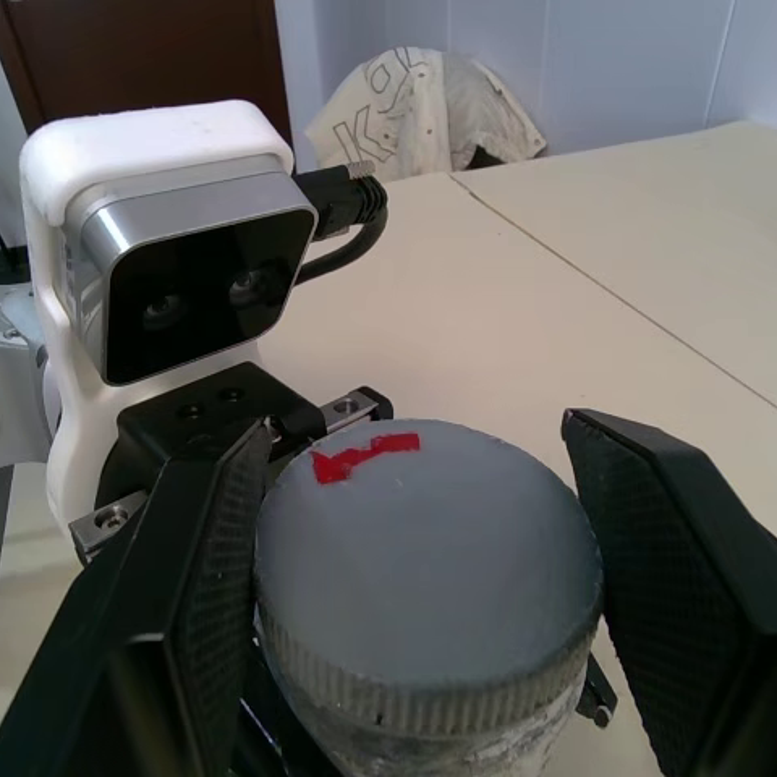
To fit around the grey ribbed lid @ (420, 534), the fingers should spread 1.7 in.
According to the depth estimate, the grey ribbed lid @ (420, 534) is 3.3 in from the camera.
